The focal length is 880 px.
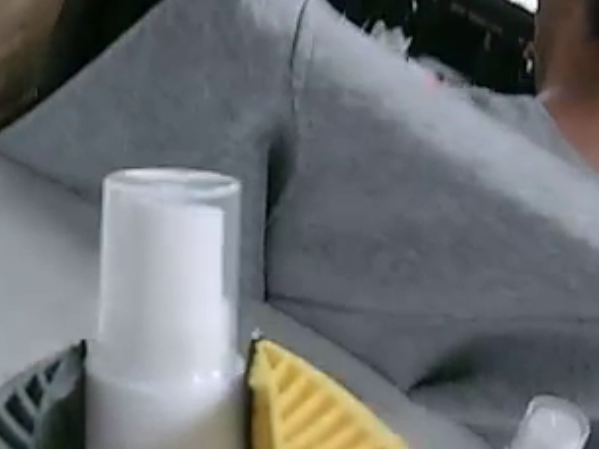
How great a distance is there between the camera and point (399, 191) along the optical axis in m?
0.360

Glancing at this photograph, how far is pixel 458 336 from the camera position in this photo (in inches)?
16.75

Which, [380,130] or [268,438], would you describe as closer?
[268,438]

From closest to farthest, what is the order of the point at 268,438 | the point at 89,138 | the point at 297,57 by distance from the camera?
1. the point at 268,438
2. the point at 297,57
3. the point at 89,138

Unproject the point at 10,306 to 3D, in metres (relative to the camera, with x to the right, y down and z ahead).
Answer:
(-0.136, 0.039, 0.409)

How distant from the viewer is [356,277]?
0.429 m

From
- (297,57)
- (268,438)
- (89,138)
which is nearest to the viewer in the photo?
(268,438)

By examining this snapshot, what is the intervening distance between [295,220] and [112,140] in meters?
0.097

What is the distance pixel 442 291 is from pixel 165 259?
0.959 feet

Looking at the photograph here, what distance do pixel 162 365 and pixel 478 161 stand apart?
22.9 centimetres

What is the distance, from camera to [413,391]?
49.1cm

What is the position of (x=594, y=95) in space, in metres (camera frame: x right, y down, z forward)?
(0.146, -0.065, 0.463)

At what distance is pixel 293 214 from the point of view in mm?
411

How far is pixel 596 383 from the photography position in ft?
1.313

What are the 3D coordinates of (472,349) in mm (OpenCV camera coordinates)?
(79, 58, 429)

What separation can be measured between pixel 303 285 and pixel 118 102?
0.452ft

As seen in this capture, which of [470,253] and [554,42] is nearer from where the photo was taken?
[470,253]

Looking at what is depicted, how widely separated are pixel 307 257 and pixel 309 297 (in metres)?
0.039

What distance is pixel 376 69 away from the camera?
33.2 cm

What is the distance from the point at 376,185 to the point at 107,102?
0.133 meters

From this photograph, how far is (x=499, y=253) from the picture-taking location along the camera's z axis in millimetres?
360

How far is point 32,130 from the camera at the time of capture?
460mm

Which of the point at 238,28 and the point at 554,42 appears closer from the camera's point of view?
the point at 238,28
